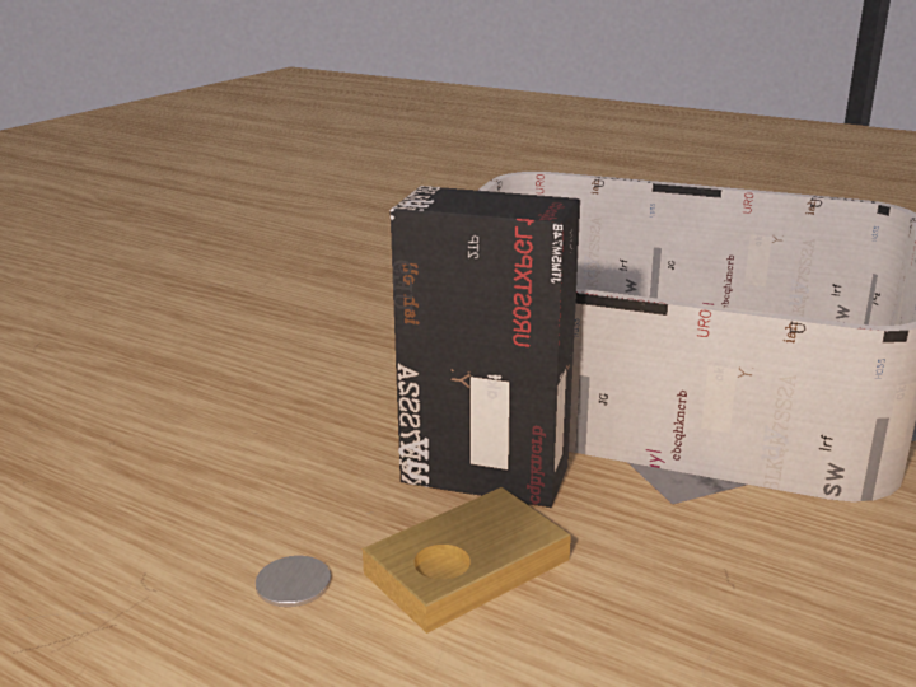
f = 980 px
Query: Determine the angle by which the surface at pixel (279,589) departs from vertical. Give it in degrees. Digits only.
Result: 90
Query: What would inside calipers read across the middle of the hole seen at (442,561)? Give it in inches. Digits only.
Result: 0.8
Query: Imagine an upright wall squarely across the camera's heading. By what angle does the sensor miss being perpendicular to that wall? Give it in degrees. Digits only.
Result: 65
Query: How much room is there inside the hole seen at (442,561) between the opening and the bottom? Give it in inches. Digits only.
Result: 0.2
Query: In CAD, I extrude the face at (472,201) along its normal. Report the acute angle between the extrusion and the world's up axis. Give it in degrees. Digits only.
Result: 0
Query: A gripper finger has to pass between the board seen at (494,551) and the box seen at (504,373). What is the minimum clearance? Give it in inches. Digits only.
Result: 0.3
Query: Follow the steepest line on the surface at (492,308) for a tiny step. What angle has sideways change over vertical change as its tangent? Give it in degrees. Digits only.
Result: 0
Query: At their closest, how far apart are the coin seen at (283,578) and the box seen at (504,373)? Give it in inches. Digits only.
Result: 2.3
